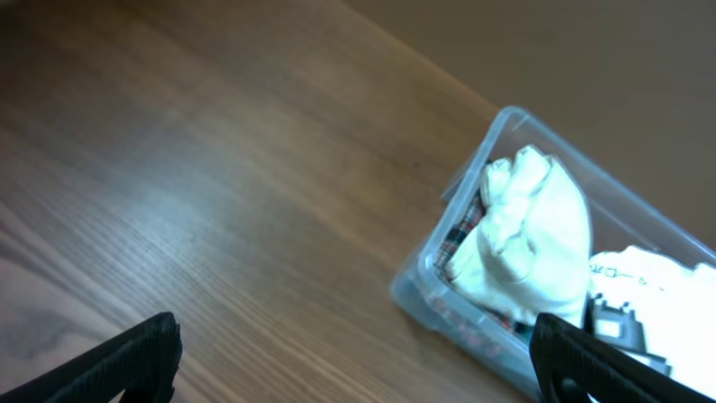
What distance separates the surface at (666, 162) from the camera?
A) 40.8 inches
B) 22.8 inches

B) 22.8 inches

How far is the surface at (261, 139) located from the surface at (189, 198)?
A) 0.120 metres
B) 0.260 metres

A) 0.120 metres

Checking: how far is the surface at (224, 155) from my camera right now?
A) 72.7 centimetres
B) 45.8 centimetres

B) 45.8 centimetres

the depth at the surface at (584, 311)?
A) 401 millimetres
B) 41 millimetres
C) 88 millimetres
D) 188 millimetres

A) 401 millimetres

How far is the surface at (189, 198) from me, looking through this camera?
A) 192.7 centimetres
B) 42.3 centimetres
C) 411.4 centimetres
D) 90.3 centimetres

B) 42.3 centimetres

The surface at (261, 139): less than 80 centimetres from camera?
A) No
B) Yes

B) Yes

